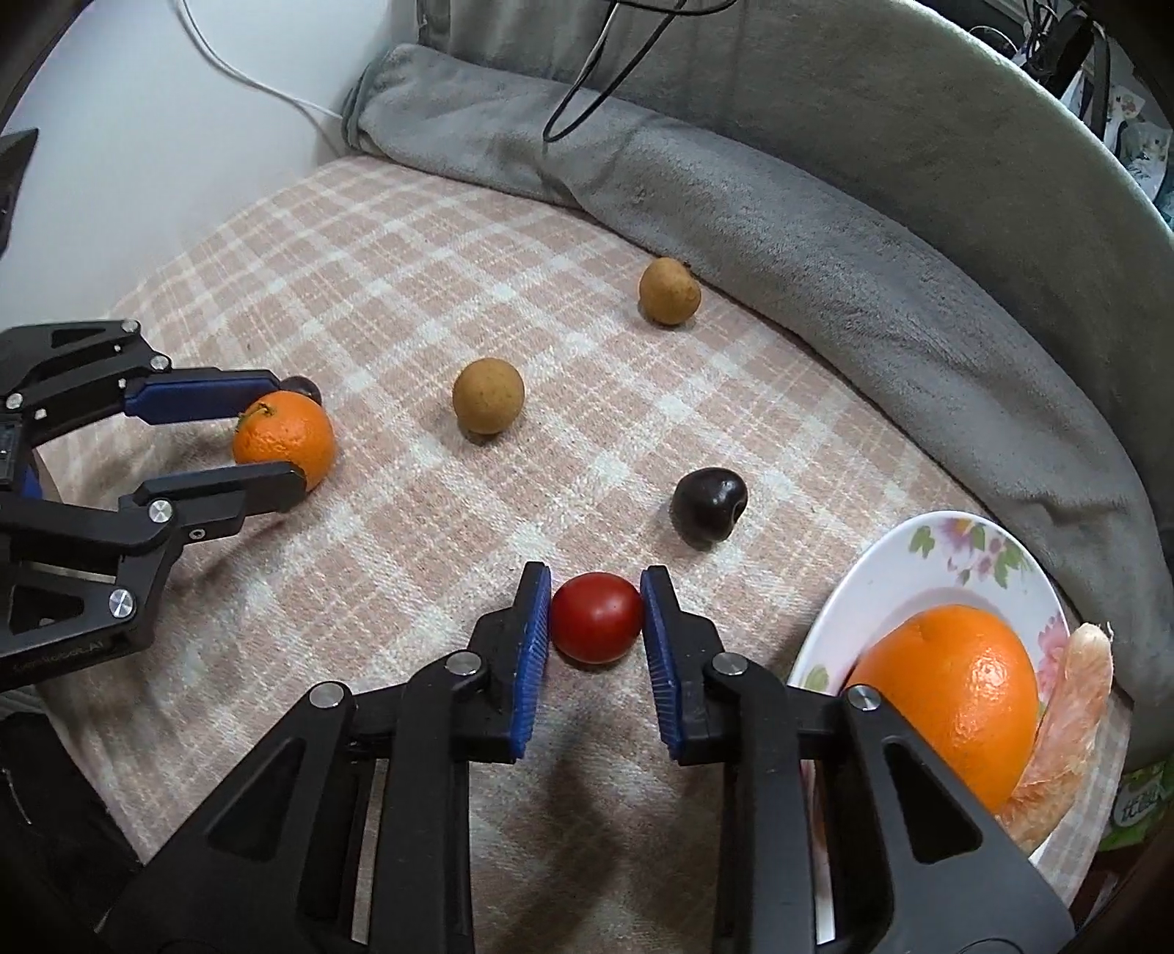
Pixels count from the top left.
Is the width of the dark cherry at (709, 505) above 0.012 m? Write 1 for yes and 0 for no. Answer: 1
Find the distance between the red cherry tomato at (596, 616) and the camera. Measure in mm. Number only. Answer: 109
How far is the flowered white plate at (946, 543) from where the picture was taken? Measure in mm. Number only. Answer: 123
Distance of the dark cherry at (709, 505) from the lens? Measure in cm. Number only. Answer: 13.5
